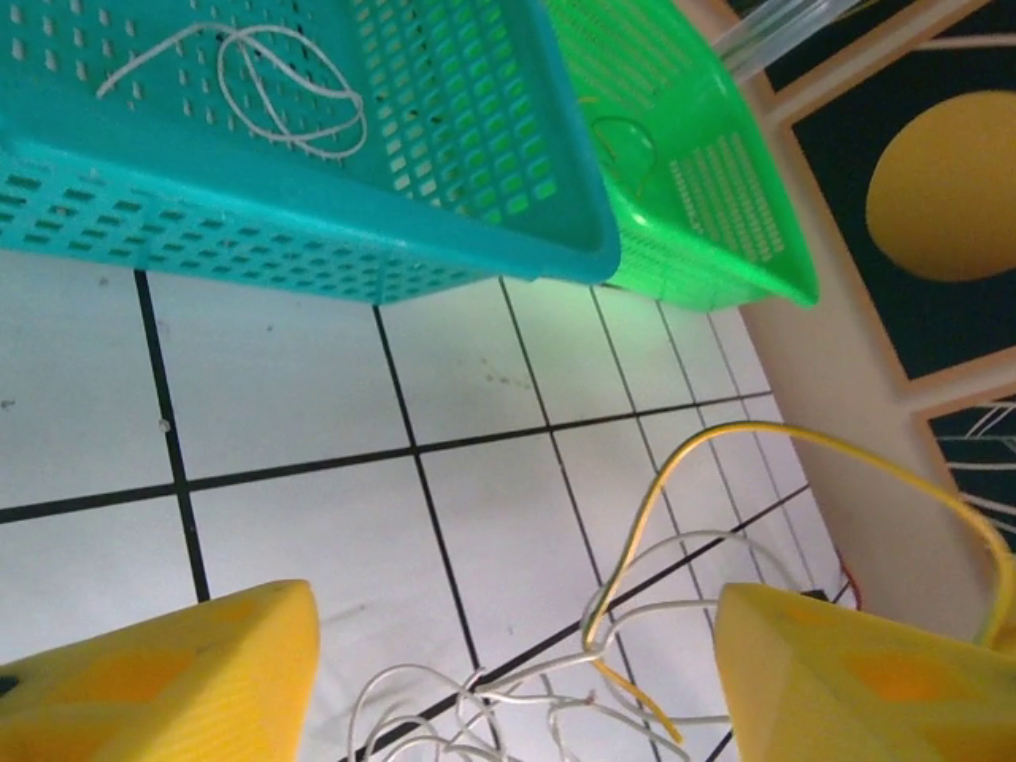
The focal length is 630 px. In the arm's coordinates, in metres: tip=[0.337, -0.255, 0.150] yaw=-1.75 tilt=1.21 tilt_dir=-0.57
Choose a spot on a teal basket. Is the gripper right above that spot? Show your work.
Teal basket: at (473, 183)
Where the gripper would land: (156, 694)
Error right in the picture ~ 0.052 m
Error up in the picture ~ 0.209 m
Picture right, in the arm's axes = (cos(yaw), sin(yaw)) = (cos(-1.75), sin(-1.75)) = (-0.178, -0.984)
Picture up, in the arm's axes = (-sin(yaw), cos(yaw)) = (0.984, -0.178)
Move = error right * picture right + error up * picture up = 0.052 * (-0.178, -0.984) + 0.209 * (0.984, -0.178) = (0.196, -0.088) m
New position = tip + move = (0.337, -0.255) + (0.196, -0.088) = (0.533, -0.343) m
Length of the move = sqrt(0.196**2 + (-0.088)**2) = 0.215 m
Lined up (within 0.02 m)? 0.215 >= 0.02, so no
